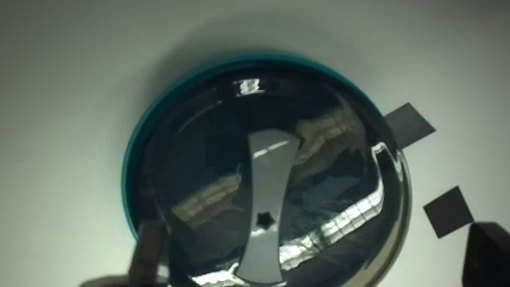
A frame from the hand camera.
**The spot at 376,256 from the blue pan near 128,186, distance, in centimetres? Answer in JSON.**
{"estimate_cm": 10.9}

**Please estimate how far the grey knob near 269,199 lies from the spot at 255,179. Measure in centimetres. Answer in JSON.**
{"estimate_cm": 1.0}

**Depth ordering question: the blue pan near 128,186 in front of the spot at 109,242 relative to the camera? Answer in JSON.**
{"estimate": true}

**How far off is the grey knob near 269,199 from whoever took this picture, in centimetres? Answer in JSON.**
{"estimate_cm": 22.8}

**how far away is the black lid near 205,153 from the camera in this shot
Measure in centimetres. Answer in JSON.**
{"estimate_cm": 22.3}

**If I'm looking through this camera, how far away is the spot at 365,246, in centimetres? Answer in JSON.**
{"estimate_cm": 23.7}

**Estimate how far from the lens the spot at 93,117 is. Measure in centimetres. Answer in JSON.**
{"estimate_cm": 24.1}

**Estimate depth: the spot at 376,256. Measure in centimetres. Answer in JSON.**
{"estimate_cm": 23.9}

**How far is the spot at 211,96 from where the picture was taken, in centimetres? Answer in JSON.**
{"estimate_cm": 21.8}

